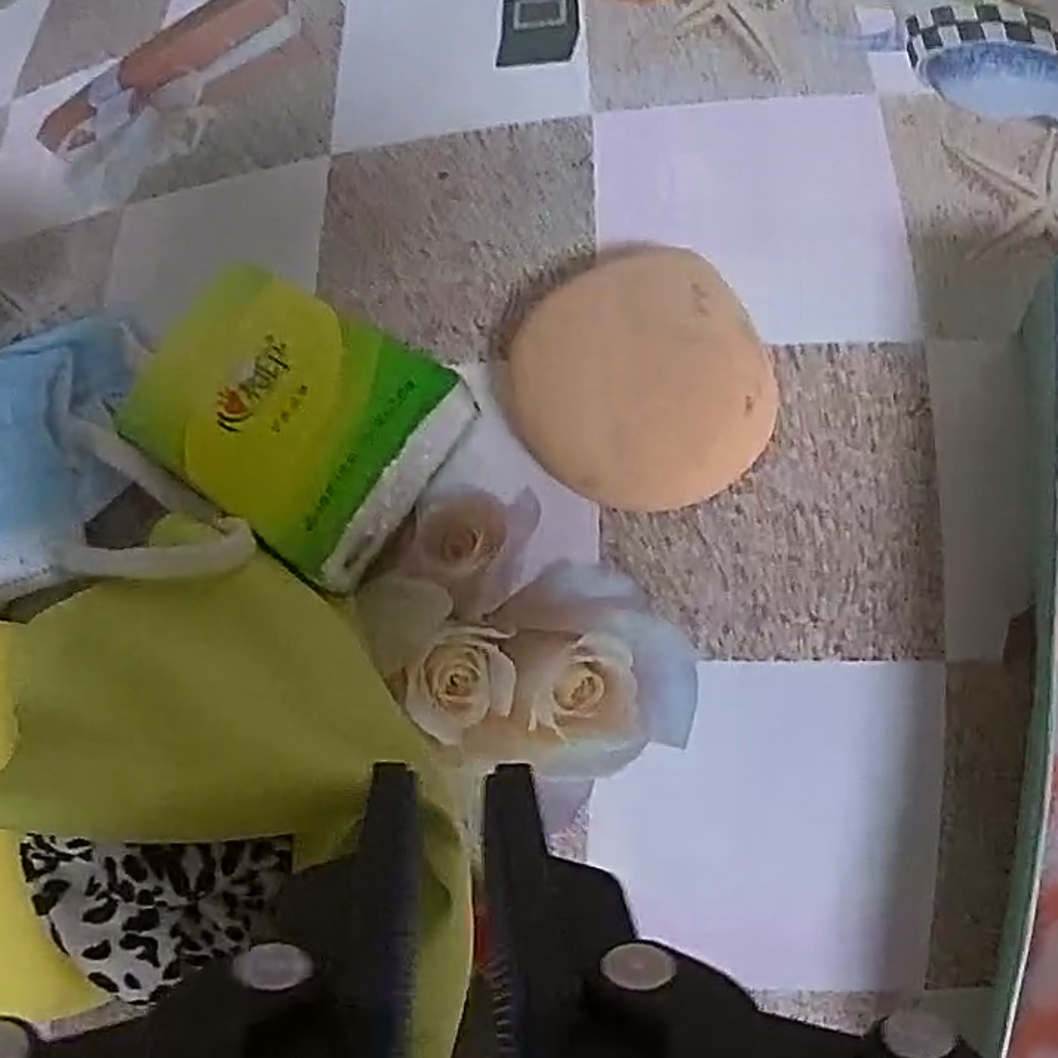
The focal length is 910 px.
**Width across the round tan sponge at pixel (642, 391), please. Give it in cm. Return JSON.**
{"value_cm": 4.7}

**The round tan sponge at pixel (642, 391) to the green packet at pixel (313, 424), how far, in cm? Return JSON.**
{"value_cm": 6.2}

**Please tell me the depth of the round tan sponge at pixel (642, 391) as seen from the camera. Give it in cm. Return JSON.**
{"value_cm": 15.8}

